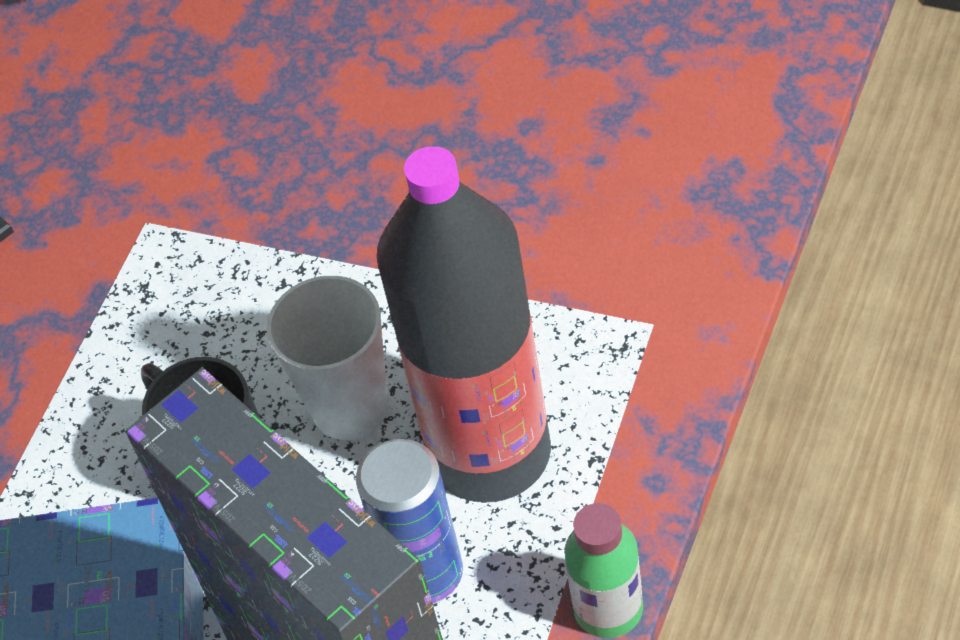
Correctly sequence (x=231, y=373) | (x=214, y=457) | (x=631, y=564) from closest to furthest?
(x=214, y=457)
(x=631, y=564)
(x=231, y=373)

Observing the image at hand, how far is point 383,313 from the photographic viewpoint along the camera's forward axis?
1460 millimetres

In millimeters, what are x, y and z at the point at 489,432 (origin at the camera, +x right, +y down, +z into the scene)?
(6, 74, 1282)

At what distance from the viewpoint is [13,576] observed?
1.30 meters

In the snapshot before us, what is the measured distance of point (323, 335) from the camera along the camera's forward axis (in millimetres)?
1388

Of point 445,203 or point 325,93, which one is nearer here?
point 445,203

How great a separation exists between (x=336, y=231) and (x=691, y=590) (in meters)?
0.74

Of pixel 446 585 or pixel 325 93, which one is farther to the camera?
pixel 325 93

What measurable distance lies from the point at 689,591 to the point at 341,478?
2.572 ft

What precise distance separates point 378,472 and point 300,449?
189 mm

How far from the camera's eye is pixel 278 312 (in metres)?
1.34

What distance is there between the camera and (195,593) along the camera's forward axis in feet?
4.30

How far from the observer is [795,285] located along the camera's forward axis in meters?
2.29

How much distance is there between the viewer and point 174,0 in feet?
5.53

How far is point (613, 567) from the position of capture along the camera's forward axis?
1.22 m

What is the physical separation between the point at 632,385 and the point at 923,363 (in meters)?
0.90

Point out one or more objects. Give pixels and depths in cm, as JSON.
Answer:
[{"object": "bottle", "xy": [465, 332], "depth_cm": 118.9}]

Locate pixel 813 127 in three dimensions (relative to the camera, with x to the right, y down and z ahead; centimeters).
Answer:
(26.0, -15.0, 151.9)
